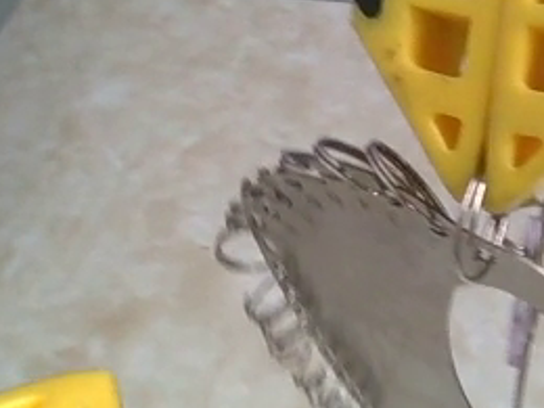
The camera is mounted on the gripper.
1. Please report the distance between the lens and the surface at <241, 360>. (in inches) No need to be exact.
Somewhere near 21 in.
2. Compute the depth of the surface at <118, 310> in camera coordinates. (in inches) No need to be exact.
I'd say 22 in.
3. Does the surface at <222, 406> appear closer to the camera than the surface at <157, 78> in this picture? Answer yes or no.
yes
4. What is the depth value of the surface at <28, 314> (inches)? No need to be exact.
That's 22 in.
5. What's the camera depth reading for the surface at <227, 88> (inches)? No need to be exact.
It's roughly 27 in from the lens.
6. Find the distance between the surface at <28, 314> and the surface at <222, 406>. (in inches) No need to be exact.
Approximately 6 in.
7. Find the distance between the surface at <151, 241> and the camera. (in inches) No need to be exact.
23 in.
